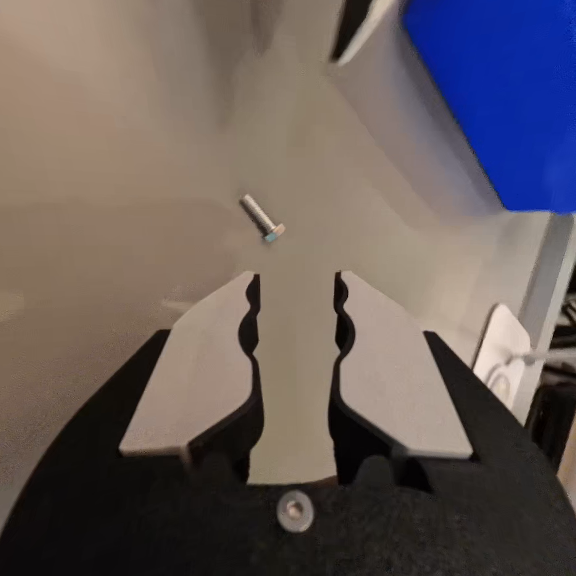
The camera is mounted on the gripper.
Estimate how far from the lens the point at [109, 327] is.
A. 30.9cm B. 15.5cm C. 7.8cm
B
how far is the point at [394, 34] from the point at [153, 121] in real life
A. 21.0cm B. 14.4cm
A
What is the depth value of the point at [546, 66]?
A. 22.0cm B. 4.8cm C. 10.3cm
A
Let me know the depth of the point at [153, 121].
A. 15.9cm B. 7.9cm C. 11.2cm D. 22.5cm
A
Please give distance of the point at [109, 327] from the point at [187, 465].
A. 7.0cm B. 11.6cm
B
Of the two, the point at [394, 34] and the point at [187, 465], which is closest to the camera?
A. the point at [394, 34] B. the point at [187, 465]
B
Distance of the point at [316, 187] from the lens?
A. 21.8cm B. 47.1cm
A
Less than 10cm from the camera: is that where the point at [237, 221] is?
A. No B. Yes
A
